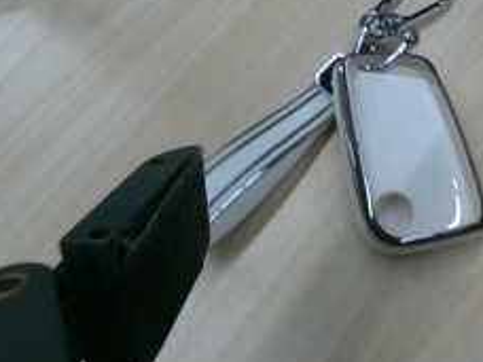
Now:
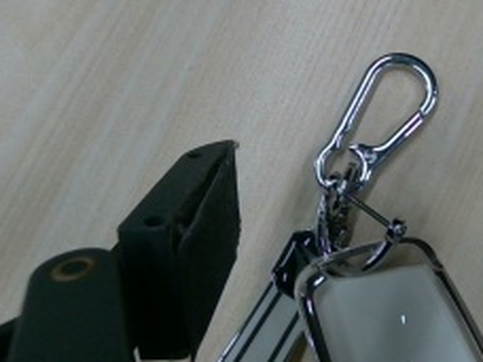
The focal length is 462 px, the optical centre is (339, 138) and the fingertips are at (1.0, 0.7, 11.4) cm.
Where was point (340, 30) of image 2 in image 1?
out of view
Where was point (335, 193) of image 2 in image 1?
[372, 31]
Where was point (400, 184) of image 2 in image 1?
[418, 45]
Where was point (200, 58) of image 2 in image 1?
out of view
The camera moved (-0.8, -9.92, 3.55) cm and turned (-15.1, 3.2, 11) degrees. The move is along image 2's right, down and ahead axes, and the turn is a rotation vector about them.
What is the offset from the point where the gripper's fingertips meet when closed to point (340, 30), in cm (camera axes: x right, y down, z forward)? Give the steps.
Same point in image 1: out of view, so can't triangulate
Estimated depth ≈ 13.9 cm
Right of the camera = (x - centre x) * depth / focal length = (340 - 339) * 13.9 / 462 = 0.0 cm
Down from the camera = (y - centre y) * depth / focal length = (30 - 138) * 13.9 / 462 = -3.2 cm
Offset = (right, down, depth) - fingertips = (0.0, -3.2, 13.9) - (1.0, 0.7, 11.4) = (-1.0, -3.9, 2.5) cm
Between the fingers? no
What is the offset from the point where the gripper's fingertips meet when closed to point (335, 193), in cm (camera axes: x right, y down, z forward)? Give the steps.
Same point in image 1: (372, 31)
Lens distortion: small
Corrected for the turn = (372, 31) rotated by (15.1, -3.2, -11) degrees = (313, -111)
Shift in y = -111 - 193 = -304 px
Pixels from centre = -111 - 138 = -249 px
Depth = (focal length * move down - pixels from centre * move ahead) / shift = (462 * (-9.92) - (-249) * 3.55) / (-304) = (-4583.04 - (-883.95)) / (-304) = -3699.09 / (-304) = 12.2 cm
Right of the camera = (x - centre x) * depth / focal length = (335 - 339) * 12.2 / 462 = -0.1 cm
Down from the camera = (y - centre y) * depth / focal length = (193 - 138) * 12.2 / 462 = 1.5 cm
Offset = (right, down, depth) - fingertips = (-0.1, 1.5, 12.2) - (1.0, 0.7, 11.4) = (-1.1, 0.8, 0.8) cm
Between the fingers? maybe
